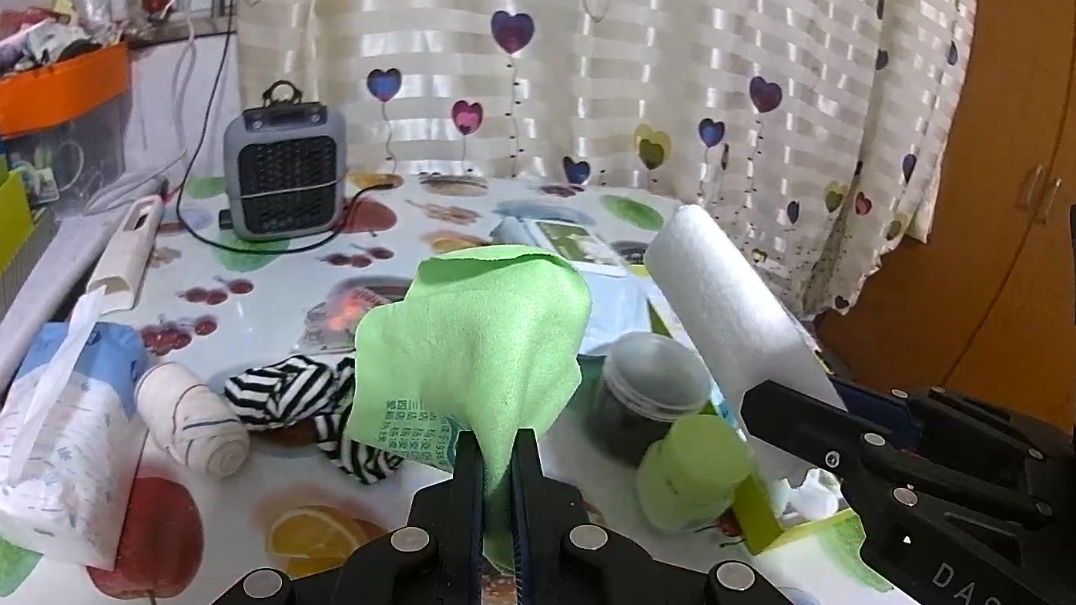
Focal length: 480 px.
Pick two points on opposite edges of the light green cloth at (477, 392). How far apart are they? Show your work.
Real span ≈ 6.0 cm
Edge pixels: (356, 347), (553, 421)
Span in pixels = sqrt((553 - 356)^2 + (421 - 347)^2) = 210 px
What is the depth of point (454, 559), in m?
0.076
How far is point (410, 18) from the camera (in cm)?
51.3
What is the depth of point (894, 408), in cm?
11.3
